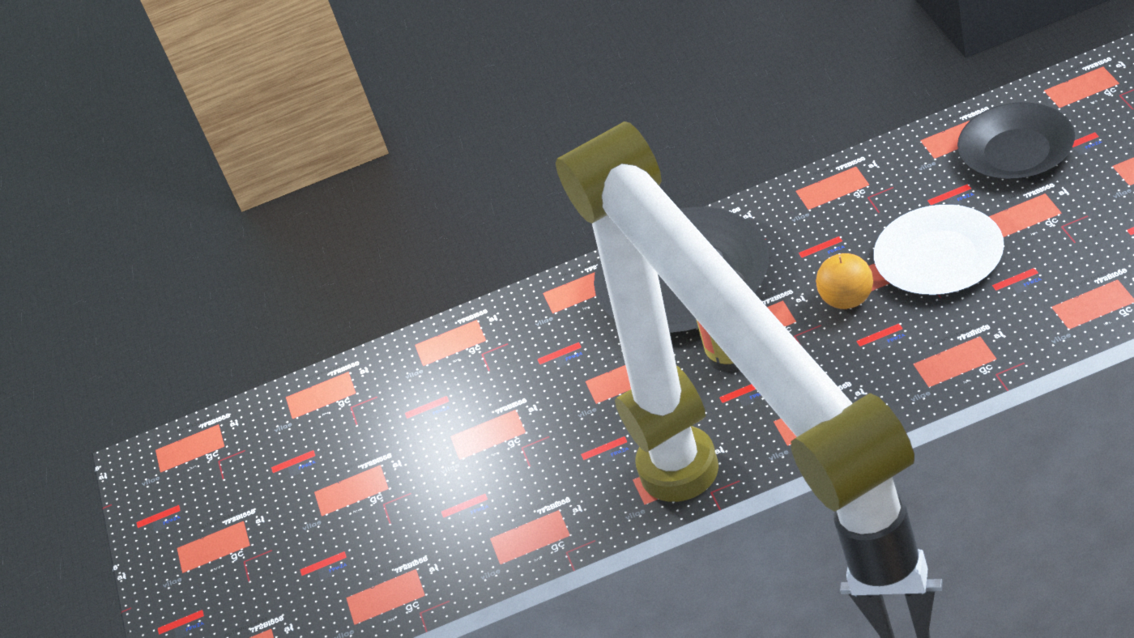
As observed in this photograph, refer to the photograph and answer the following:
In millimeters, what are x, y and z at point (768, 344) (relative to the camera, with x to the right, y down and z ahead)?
(170, 22, 1636)

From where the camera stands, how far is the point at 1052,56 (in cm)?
386.0

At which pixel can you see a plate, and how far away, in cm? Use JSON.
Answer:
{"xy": [1016, 140], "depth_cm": 245.5}

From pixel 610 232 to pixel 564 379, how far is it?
0.525 m

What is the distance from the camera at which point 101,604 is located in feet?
11.259

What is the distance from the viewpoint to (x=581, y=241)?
3.806m

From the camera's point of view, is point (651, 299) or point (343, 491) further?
point (343, 491)

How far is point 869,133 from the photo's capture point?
150.65 inches

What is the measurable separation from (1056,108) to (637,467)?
76.4 centimetres

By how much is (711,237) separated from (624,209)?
2.305ft

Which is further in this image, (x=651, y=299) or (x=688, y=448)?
(x=688, y=448)

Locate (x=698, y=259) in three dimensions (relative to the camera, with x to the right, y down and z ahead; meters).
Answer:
(0.116, -0.053, 1.706)

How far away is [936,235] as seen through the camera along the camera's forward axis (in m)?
2.369

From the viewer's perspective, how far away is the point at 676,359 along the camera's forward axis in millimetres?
2331

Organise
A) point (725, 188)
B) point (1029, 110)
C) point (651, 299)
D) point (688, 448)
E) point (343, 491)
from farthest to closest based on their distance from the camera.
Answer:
point (725, 188), point (1029, 110), point (343, 491), point (688, 448), point (651, 299)

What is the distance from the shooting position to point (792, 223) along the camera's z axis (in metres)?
2.452

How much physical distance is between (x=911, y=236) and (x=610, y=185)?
0.704m

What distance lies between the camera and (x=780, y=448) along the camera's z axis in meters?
2.194
